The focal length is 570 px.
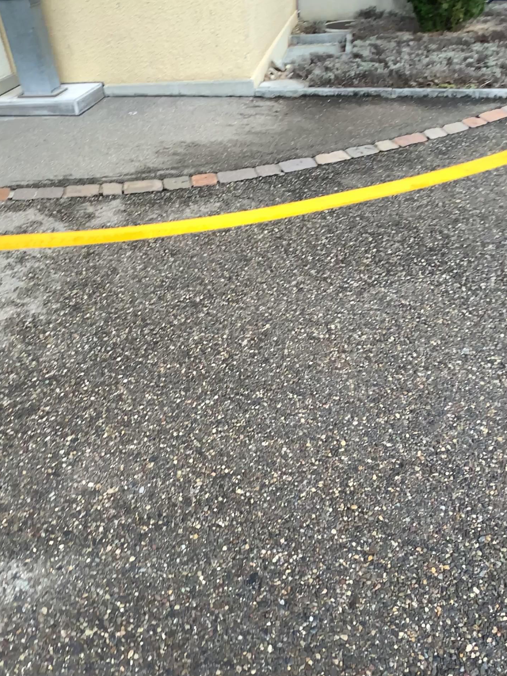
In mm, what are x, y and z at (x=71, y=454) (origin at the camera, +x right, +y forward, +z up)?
(-606, 1881, -386)

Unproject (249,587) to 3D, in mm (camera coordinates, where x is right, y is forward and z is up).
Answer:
(-9, 1496, -657)

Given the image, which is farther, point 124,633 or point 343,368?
point 343,368

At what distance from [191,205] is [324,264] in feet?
3.29

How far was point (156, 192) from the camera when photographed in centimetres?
350

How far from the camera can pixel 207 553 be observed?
1580 mm

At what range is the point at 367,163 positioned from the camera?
12.4 ft

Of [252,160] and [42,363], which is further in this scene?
[252,160]

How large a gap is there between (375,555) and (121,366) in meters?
1.19

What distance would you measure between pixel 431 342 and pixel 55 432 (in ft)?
4.84

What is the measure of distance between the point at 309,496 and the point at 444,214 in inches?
81.9

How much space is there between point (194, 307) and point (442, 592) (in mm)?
1516

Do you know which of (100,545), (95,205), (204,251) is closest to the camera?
(100,545)

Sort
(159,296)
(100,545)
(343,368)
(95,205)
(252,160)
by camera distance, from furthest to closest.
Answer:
(252,160) → (95,205) → (159,296) → (343,368) → (100,545)

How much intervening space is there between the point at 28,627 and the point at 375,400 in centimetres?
128

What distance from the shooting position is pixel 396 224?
309cm

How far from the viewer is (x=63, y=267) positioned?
9.34 ft

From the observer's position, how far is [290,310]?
248 centimetres

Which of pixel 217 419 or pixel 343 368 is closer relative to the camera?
pixel 217 419

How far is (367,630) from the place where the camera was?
4.59ft

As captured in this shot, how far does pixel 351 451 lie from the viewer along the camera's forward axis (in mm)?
1857

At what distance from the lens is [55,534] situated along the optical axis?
165cm

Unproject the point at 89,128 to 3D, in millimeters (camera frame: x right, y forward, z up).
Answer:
(-1319, 4537, 1689)
